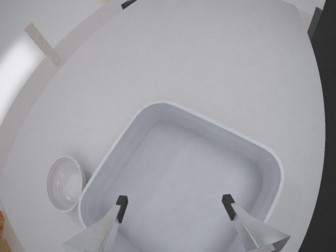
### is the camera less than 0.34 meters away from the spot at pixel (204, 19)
No.

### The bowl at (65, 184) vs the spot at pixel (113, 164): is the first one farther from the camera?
Yes.

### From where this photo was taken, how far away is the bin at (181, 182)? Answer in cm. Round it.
In this image, the depth of the bin at (181, 182) is roughly 29 centimeters.

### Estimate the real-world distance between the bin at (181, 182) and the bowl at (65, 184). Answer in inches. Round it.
The straight-line distance between the bin at (181, 182) and the bowl at (65, 184) is 12 inches.

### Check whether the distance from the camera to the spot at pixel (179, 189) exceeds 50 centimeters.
No.

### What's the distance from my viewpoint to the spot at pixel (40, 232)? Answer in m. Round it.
The depth of the spot at pixel (40, 232) is 0.28 meters.

